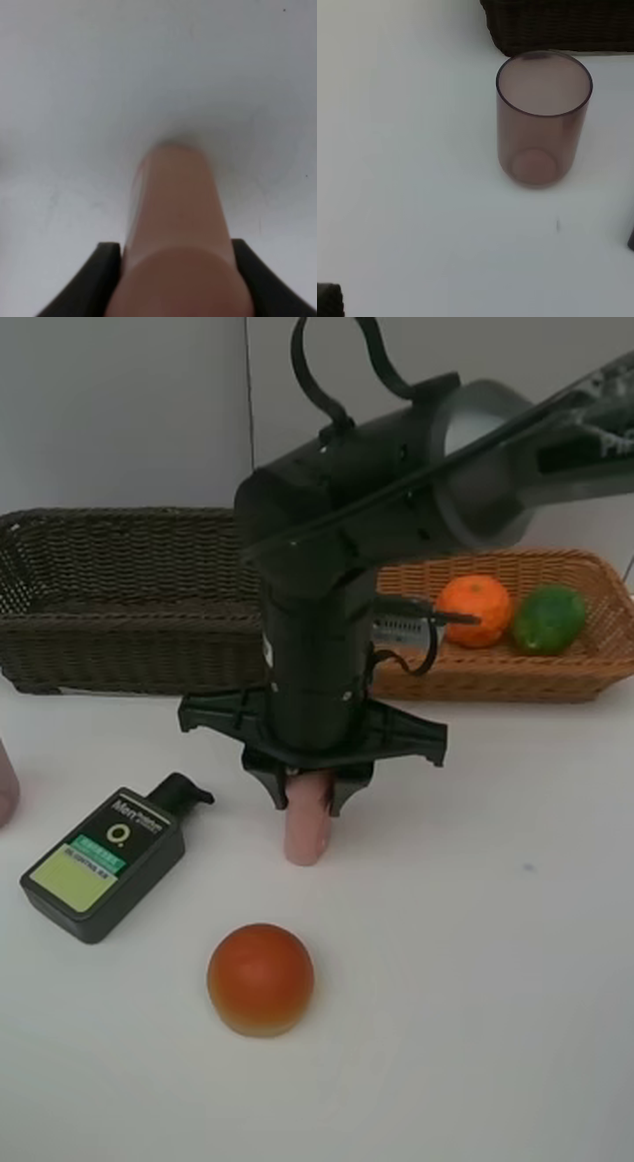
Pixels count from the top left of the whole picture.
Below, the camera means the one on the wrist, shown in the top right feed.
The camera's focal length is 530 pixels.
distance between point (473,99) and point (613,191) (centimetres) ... 16.3
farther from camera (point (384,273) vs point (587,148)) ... point (587,148)
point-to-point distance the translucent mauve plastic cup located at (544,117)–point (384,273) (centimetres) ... 17.0
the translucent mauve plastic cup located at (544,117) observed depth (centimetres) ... 36.4
